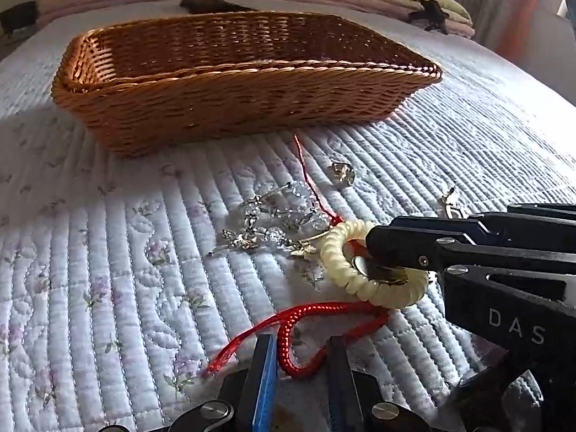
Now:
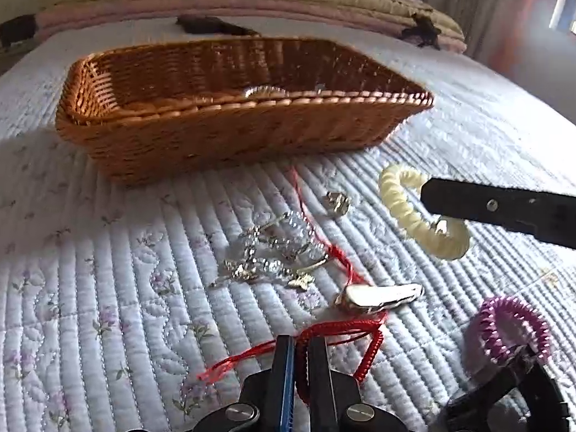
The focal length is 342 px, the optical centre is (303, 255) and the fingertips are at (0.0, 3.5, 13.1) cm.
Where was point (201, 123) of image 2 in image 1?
[200, 88]
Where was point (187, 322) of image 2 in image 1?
[181, 292]
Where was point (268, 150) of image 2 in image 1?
[271, 121]
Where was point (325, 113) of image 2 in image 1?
[330, 83]
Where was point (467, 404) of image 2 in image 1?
[478, 385]
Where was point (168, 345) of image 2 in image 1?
[161, 317]
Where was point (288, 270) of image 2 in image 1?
[290, 240]
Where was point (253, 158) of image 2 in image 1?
[256, 129]
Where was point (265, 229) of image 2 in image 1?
[267, 199]
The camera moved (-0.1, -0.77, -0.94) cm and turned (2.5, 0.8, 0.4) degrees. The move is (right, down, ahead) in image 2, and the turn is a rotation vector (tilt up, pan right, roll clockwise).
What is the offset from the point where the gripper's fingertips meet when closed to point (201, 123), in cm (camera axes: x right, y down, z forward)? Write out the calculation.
Match in image 1: (200, 88)
Lens distortion: too large to triangulate
Depth ≈ 16.9 cm
Right of the camera ≈ -5.5 cm
Down from the camera ≈ -7.2 cm
From the fingertips = (right, down, depth) − fingertips = (-5.5, -7.2, 16.9) − (0.0, 3.5, 13.1) = (-5.5, -10.7, 3.8) cm
Would the fingertips close on that exact spot? no
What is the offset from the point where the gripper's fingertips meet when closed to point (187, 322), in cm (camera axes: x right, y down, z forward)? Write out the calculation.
Match in image 1: (181, 292)
Lens distortion: small
Corrected for the turn = (181, 292) rotated by (-2.5, -0.8, -0.4) degrees = (175, 308)
Parallax in y = 308 − 322 = -14 px
Pixels from centre = 308 − 255 = 53 px
Depth = (focal length × move down − pixels from centre × move ahead) / parallax = (342 × (-0.77) − 53 × (-0.94)) / (-14) = (-263.34 − (-49.82)) / (-14) = -213.52 / (-14) = 15.3 cm
Right of the camera ≈ -5.5 cm
Down from the camera ≈ 3.1 cm
From the fingertips = (right, down, depth) − fingertips = (-5.5, 3.1, 15.3) − (0.0, 3.5, 13.1) = (-5.5, -0.4, 2.2) cm
Would the fingertips close on that exact spot? no
